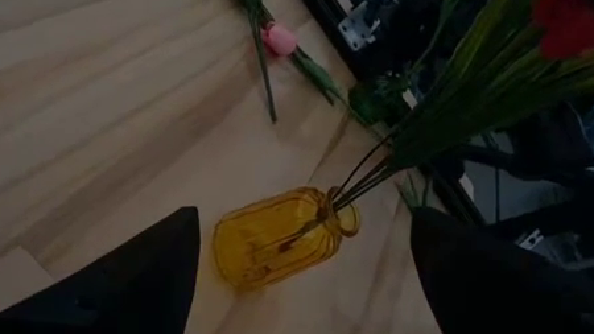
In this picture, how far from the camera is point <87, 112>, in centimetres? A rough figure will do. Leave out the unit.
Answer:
30
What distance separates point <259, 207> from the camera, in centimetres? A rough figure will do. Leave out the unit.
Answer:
33
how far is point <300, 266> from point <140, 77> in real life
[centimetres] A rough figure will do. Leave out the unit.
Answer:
20
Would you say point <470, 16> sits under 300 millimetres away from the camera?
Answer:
No.
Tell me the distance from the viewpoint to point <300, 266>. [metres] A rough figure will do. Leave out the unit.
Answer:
0.31
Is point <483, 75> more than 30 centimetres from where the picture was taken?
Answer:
No.
